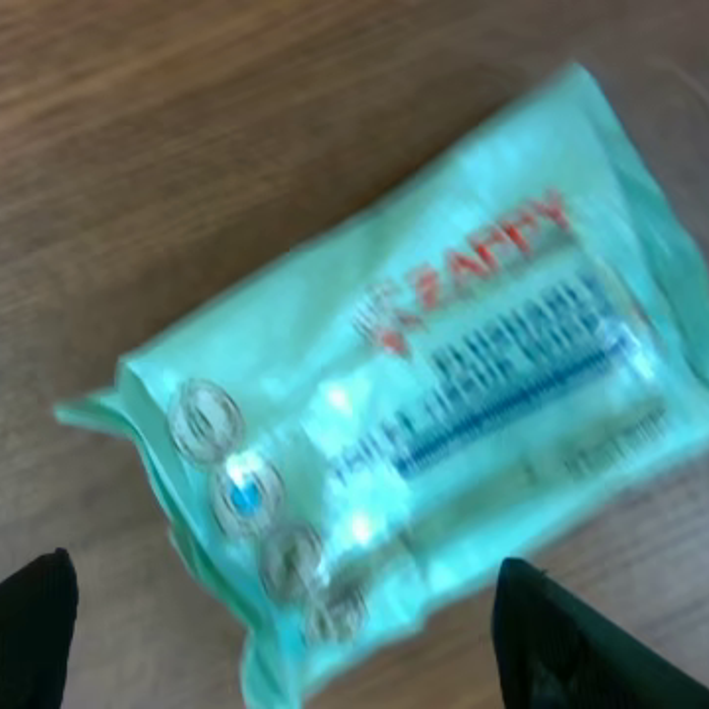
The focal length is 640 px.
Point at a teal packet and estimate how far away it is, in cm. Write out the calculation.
Pixel: (475, 363)
Edge pixels: (319, 239), (522, 551)
Size in pixels = √((522 - 319)² + (551 - 239)²) = 372 px
Physical size ≈ 7.2 cm
Distance from the camera = focal length · physical size / size in pixels = 640 · 7.2 / 372 = 12.4 cm
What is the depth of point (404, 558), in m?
0.12
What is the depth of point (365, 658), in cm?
14.5
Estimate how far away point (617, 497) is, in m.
0.15
